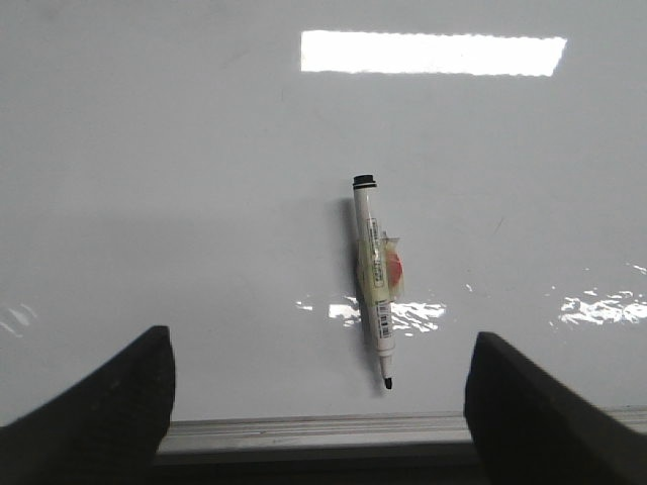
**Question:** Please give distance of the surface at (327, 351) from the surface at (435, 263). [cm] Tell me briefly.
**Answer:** 9.5 cm

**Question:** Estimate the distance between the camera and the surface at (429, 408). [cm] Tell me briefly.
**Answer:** Depth: 33.7 cm.

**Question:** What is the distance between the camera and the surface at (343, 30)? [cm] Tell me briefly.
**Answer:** The depth is 34.7 cm.

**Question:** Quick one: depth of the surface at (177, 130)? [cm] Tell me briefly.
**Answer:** Roughly 32.9 cm.

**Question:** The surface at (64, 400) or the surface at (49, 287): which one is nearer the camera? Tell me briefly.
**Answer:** Should be the surface at (64, 400).

